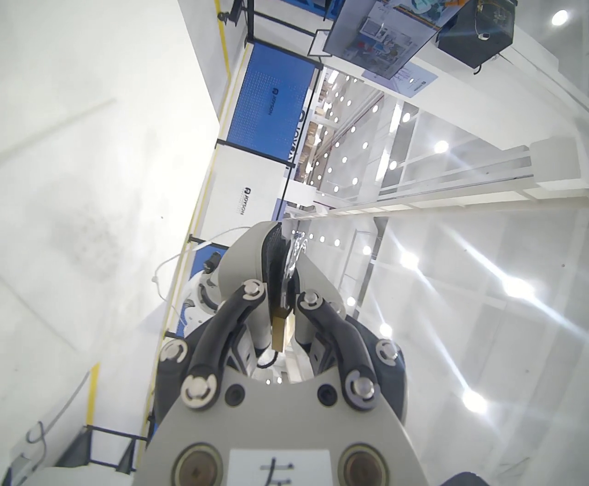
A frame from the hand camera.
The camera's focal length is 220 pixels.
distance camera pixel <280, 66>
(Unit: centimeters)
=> 283.3 centimeters
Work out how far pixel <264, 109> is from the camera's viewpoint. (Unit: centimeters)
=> 288.1 centimeters
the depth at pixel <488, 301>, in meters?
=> 3.347 meters
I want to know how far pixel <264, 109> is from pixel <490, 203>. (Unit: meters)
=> 3.917 meters
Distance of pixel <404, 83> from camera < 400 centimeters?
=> Yes
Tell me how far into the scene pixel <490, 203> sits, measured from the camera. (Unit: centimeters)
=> 349.8 centimeters
